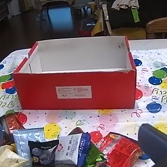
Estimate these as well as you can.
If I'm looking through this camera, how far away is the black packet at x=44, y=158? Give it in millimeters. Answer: ~350 mm.
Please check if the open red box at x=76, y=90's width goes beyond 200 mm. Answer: Yes.
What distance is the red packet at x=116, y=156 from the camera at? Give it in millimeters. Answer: ~351 mm.
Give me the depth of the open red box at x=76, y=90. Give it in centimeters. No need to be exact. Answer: ~49 cm.
